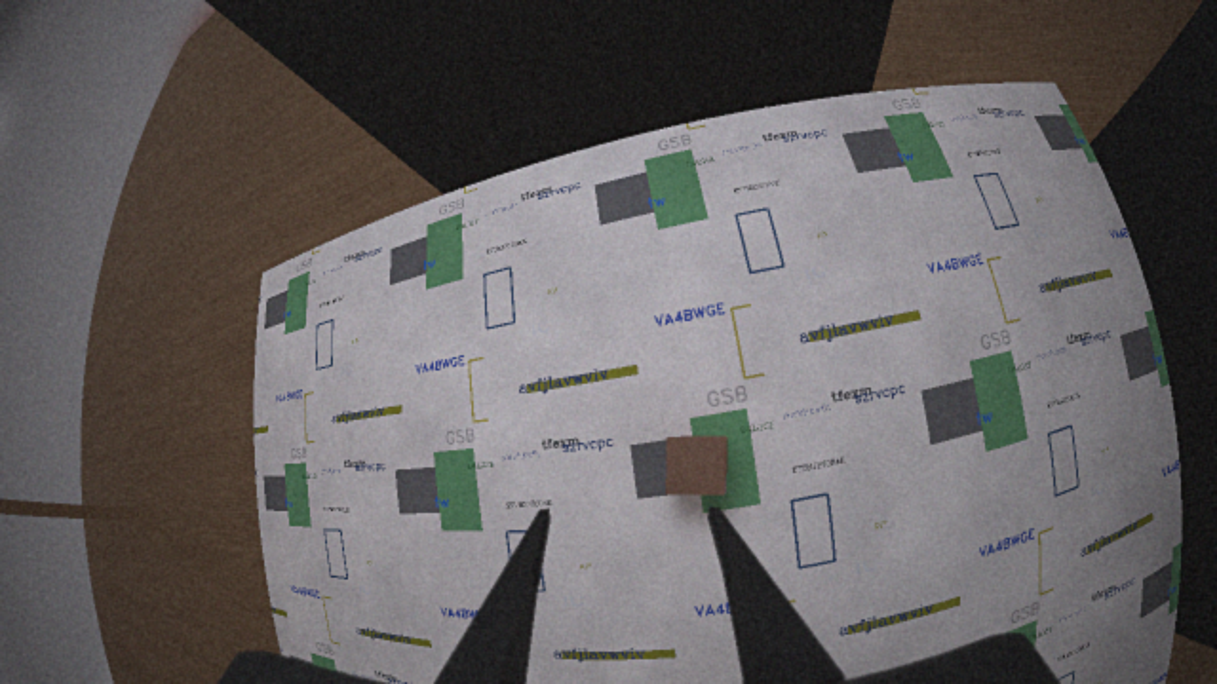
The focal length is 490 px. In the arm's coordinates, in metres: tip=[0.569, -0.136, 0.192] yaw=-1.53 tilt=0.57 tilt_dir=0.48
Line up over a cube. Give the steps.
Cube: pixel (696, 466)
Going straight down, the gripper lands at: (674, 486)
Error right in the image ≈ 0.011 m
Error up in the image ≈ 0.010 m
Image right, in the arm's axes = (cos(yaw), sin(yaw)) = (cos(-1.53), sin(-1.53)) = (0.041, -0.999)
Image up, in the arm's axes = (-sin(yaw), cos(yaw)) = (0.999, 0.041)
Move = error right × image right + error up × image up = 0.011 × (0.041, -0.999) + 0.010 × (0.999, 0.041) = (0.010, -0.011) m
New position = tip + move = (0.569, -0.136) + (0.010, -0.011) = (0.579, -0.147) m
Distance to move = √(0.010² + (-0.011)²) = 0.015 m
Already lined up (within 0.02 m)? 0.015 < 0.02, so yes
